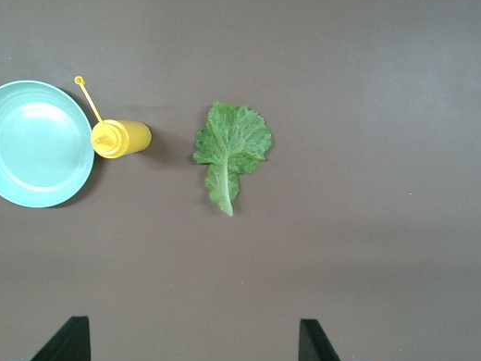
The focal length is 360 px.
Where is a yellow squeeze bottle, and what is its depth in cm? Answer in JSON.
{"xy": [123, 138], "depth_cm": 43.8}
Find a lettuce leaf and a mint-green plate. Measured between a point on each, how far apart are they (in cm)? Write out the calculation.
Lettuce leaf: at (230, 150), depth: about 56.1 cm
Mint-green plate: at (30, 144), depth: about 57.9 cm
Difference across the image: about 32.6 cm
Depth difference = 57.9 - 56.1 = 1.8 cm
Straight-line distance = sqrt(difference across the image^2 + depth difference^2) = sqrt(32.6^2 + 1.8^2) = 32.6 cm
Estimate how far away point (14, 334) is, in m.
0.644
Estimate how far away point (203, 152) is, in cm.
57.1
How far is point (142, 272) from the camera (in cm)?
61.7
